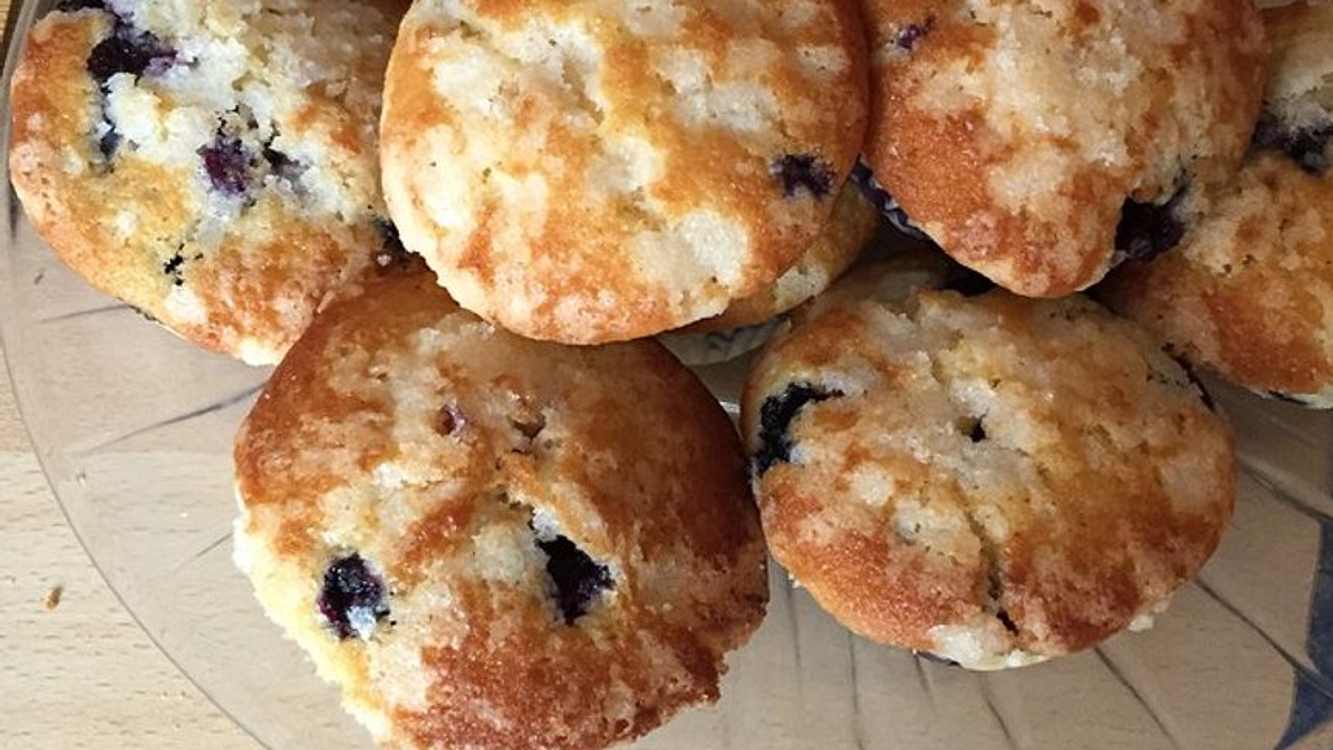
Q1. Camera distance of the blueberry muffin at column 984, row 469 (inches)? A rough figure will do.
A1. 12

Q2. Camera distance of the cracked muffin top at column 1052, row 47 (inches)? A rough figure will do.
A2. 12

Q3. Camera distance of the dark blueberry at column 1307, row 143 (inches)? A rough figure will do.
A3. 13

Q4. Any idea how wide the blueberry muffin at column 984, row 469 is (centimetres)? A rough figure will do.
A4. 7

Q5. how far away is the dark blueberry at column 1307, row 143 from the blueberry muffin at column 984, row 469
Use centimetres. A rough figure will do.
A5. 7

